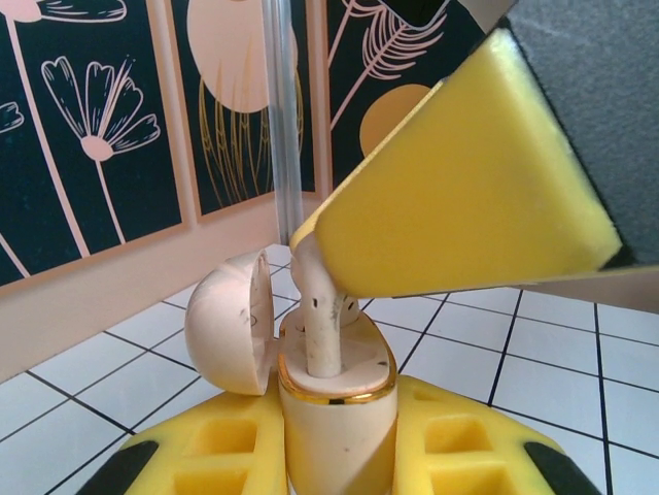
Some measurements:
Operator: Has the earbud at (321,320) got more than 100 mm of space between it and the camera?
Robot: No.
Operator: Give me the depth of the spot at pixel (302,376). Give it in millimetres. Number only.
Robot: 70
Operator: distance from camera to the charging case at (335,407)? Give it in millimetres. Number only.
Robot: 65
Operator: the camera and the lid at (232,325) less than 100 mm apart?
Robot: Yes.
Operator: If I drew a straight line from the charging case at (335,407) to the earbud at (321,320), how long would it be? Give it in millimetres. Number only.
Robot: 14
